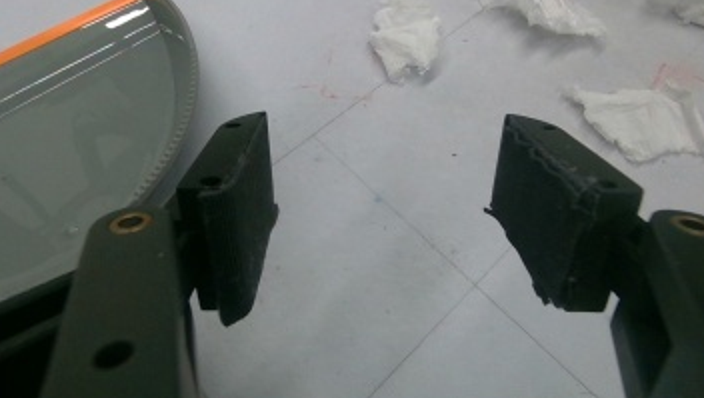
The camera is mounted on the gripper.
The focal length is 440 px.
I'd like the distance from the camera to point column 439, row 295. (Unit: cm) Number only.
16.1
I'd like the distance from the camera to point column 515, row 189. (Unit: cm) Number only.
10.4
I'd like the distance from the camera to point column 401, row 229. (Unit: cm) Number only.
17.4
